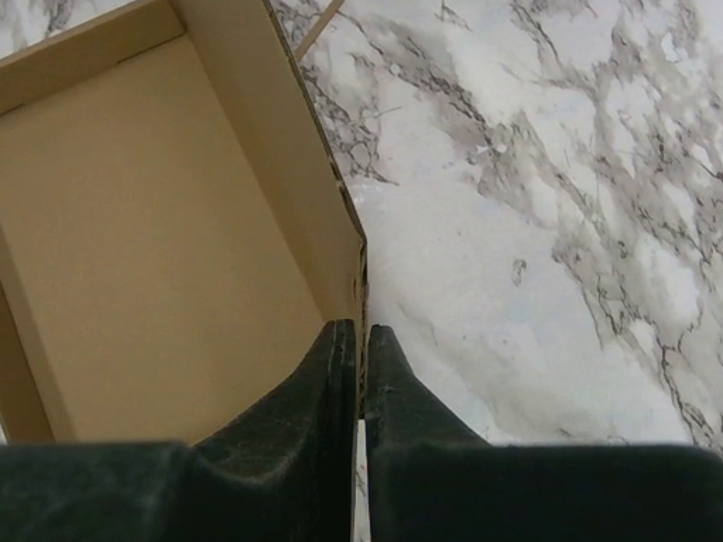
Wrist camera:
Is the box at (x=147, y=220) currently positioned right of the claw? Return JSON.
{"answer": false}
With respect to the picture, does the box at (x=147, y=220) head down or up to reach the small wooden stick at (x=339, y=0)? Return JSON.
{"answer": "up"}
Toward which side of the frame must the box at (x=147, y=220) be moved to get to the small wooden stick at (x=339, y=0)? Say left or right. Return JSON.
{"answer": "right"}
